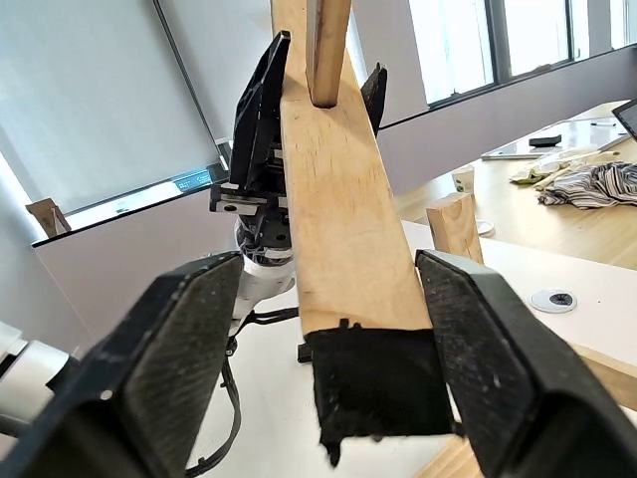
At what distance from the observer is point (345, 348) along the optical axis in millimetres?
84

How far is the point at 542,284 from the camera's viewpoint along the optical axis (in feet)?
1.581

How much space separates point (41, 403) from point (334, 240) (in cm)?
28.7

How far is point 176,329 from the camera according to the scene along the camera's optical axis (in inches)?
2.54

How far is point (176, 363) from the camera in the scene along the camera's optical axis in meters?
0.065

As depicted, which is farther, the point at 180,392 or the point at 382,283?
the point at 382,283

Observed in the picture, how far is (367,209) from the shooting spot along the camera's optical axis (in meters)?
0.108

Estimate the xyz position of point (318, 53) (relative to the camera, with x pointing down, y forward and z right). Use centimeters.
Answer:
(-7.3, 11.2, -0.2)

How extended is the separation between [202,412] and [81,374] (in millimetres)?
32

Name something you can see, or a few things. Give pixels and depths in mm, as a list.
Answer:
- wooden bar (328, 200): 109 mm

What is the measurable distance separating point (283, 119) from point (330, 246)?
0.063 meters

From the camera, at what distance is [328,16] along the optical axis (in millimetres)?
102

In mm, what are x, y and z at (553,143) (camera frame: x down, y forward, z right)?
(-396, 1132, 860)

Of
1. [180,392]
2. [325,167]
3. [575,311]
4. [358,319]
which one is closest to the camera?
[180,392]

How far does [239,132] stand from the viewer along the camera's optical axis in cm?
17.6

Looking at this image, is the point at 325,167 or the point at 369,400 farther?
the point at 325,167

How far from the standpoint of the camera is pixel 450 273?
77 mm

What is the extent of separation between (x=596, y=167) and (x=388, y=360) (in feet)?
2.930
